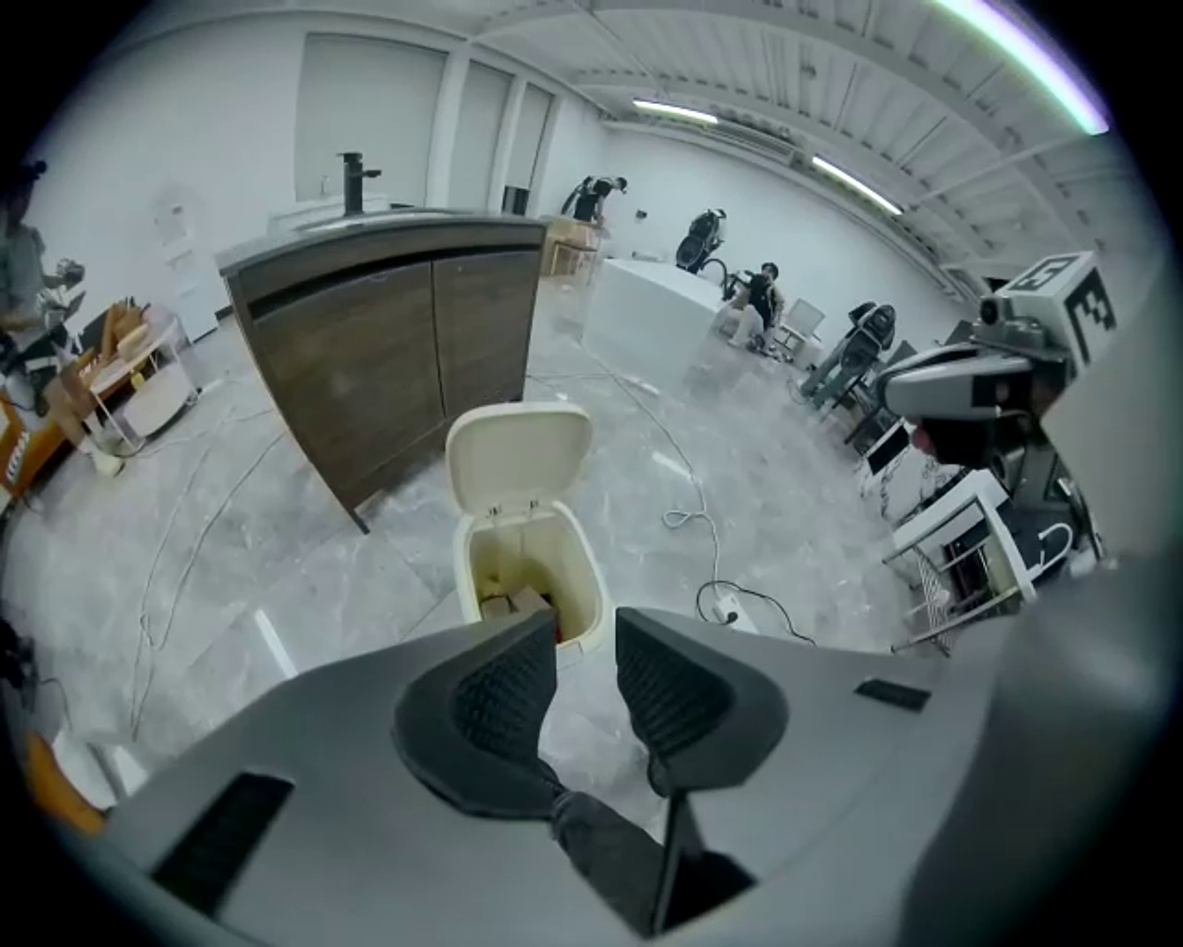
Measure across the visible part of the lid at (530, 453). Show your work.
Real size ≈ 18.6 cm
Edge pixels: (448, 466), (588, 445)
Apparent size = sqrt((588 - 448)^2 + (466 - 445)^2) = 142 px
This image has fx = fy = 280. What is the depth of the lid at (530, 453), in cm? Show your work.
Depth = focal length * real size / apparent size = 280 * 18.6 / 142 = 36.7 cm
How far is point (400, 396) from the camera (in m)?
0.590
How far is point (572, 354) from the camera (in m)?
1.667
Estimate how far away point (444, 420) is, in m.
0.786
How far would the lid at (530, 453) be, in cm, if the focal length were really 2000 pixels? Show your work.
Depth = focal length * real size / apparent size = 2000 * 18.6 / 142 = 262.0 cm
